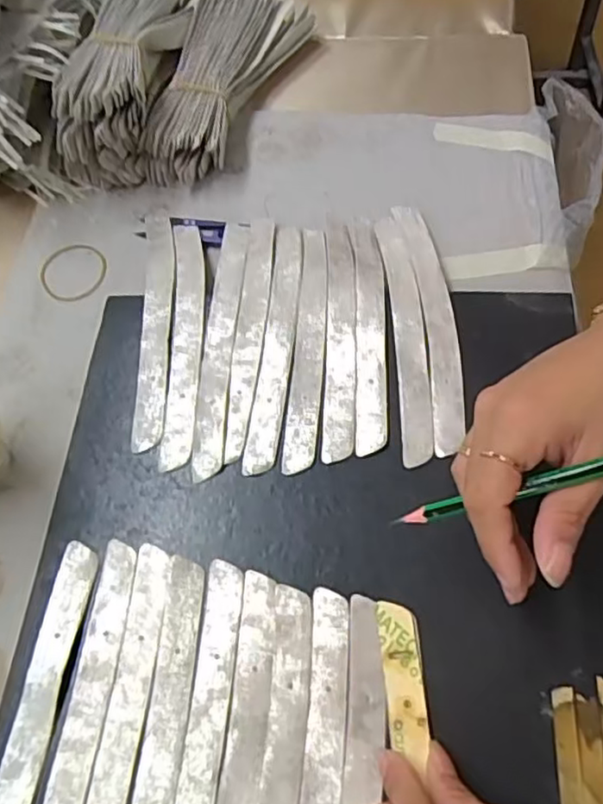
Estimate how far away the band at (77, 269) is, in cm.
45.4
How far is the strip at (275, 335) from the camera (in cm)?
41.2
